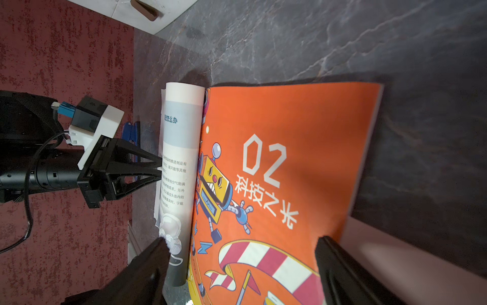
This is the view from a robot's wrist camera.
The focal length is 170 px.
Q: Align with the pale pink sticky note seen at (395,253): left or right?
a) left b) right
A: b) right
